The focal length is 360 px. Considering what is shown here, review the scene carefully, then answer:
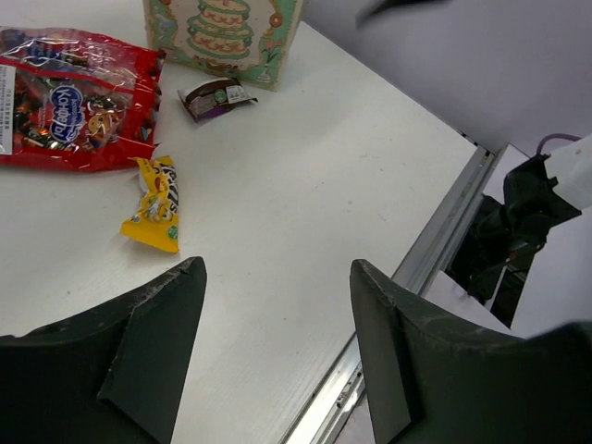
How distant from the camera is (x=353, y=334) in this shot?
1.370 feet

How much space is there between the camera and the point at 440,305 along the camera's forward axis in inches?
18.61

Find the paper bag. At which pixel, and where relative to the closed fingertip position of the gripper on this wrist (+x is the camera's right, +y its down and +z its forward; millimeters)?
(223,31), offset (-87, -290, 360)

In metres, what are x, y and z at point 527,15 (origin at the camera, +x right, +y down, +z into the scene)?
(0.396, -0.349, 0.596)

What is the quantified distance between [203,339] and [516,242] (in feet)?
1.422

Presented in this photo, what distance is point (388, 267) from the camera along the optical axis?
48.1cm

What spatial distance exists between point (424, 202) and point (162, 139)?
399mm

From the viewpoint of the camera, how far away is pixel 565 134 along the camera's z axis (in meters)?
0.665

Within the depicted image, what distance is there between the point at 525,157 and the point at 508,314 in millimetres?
377

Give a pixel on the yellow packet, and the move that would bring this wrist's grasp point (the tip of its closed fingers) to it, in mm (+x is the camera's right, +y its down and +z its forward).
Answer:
(155,206), offset (-137, -37, 237)

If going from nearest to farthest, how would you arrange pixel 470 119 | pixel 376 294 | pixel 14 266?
pixel 376 294 → pixel 14 266 → pixel 470 119

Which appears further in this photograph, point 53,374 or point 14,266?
point 14,266

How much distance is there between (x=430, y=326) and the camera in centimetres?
7.8

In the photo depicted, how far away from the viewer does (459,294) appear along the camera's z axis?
0.491 m

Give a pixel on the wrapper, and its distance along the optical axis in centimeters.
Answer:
(215, 97), 52.6 centimeters

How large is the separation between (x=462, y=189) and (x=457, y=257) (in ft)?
0.506

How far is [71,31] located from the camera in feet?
1.478

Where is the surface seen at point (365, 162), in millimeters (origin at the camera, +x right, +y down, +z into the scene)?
(122, -101, 579)

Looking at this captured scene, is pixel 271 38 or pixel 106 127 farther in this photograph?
pixel 271 38

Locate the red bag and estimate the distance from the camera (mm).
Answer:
(75,111), 414 mm

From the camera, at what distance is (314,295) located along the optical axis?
16.84 inches
